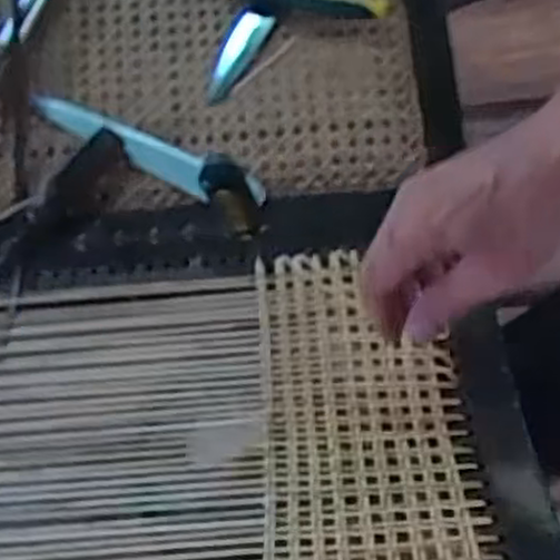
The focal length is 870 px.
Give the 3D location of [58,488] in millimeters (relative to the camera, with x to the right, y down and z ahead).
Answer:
(-122, 114, 490)

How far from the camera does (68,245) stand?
0.602 m

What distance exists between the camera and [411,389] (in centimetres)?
52.6

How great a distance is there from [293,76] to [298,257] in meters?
0.133

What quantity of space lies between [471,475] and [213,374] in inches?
6.59

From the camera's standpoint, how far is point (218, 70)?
629 mm

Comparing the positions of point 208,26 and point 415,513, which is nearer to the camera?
point 415,513

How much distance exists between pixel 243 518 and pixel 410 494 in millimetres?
90

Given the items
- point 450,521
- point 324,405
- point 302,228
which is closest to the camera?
point 450,521

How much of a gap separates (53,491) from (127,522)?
0.048 m

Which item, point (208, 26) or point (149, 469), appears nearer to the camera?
point (149, 469)

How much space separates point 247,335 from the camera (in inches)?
21.80

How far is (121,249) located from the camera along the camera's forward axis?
1.969 ft

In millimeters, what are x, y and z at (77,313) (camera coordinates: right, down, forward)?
(-132, 22, 577)

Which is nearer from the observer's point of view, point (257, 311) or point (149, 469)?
point (149, 469)

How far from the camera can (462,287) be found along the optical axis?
0.441 m

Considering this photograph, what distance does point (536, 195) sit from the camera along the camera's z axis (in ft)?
1.318

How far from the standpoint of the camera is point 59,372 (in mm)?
549

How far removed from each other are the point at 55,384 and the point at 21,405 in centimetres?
2.3

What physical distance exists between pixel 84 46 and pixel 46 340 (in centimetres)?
22.4

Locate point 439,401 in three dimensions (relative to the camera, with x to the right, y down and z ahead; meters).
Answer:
(0.096, 0.073, 0.520)

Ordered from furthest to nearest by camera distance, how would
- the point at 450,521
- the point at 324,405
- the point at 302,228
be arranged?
1. the point at 302,228
2. the point at 324,405
3. the point at 450,521

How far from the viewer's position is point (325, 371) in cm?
53.4
